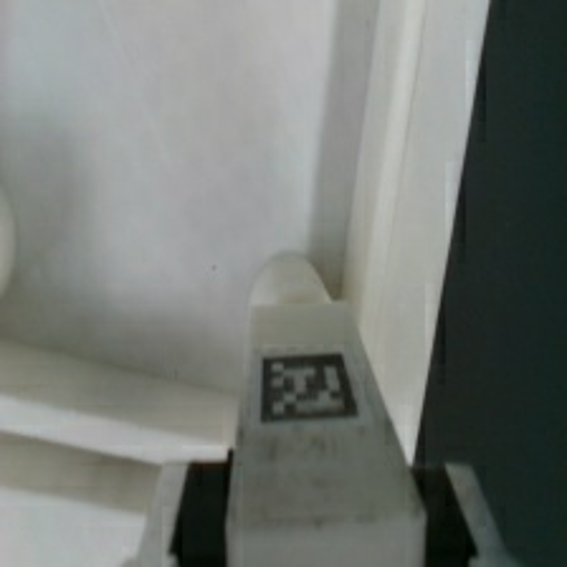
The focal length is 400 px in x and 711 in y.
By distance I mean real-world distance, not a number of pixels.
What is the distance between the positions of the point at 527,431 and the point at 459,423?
0.034 metres

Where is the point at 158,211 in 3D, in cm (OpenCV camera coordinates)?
(-4.7, -1.4, 14.6)

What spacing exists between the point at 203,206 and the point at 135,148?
26 millimetres

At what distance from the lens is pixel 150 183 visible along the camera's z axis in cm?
14.5

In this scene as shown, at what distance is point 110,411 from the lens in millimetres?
137

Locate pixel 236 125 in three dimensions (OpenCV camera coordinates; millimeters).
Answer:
(-19, -32, 146)

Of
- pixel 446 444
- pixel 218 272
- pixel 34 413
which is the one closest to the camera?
pixel 34 413

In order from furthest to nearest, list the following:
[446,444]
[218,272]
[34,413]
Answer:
[446,444] → [218,272] → [34,413]

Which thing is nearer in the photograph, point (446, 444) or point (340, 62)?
point (340, 62)

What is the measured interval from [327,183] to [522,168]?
82 millimetres

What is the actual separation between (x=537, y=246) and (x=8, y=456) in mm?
204

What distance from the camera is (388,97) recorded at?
0.126 metres

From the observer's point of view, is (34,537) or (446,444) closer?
(34,537)

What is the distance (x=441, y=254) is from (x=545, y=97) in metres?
0.069

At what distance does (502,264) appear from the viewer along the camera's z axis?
0.169 metres

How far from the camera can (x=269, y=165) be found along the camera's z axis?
5.89 inches

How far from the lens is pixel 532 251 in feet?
0.558

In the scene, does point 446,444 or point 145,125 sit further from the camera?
point 446,444

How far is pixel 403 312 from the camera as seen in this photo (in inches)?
5.36

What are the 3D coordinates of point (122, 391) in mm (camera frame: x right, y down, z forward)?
(-59, 23, 145)

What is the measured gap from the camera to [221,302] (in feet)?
0.505

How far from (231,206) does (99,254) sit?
0.158 ft

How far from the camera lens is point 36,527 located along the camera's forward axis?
0.130 m
